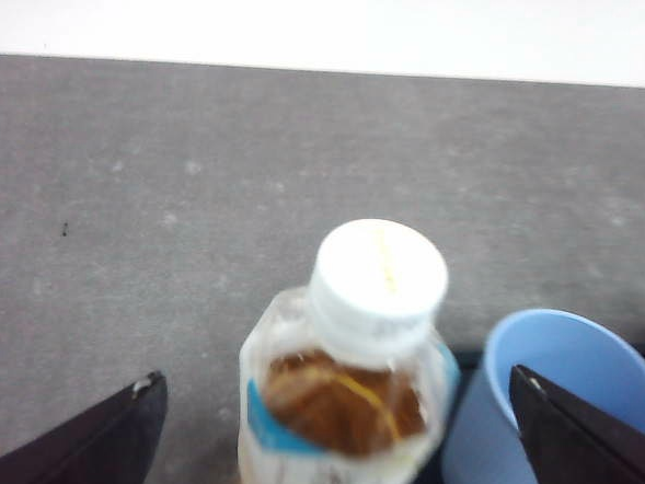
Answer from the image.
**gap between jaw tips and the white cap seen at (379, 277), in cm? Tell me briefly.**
From the fingertips, the distance to the white cap seen at (379, 277) comes to 2.9 cm.

